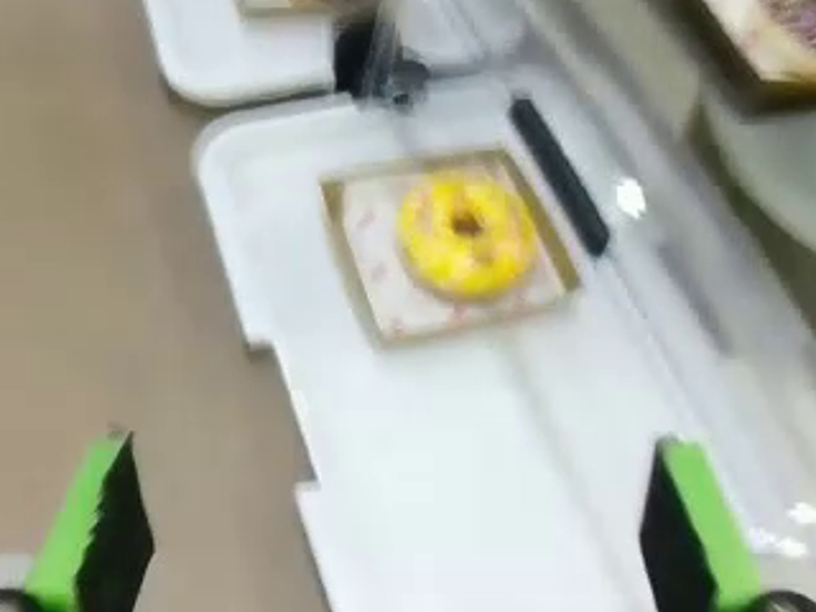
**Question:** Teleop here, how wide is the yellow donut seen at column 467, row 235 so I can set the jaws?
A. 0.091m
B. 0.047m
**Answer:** A

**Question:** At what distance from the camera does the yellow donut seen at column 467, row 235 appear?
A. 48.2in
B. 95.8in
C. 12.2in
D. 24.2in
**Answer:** D

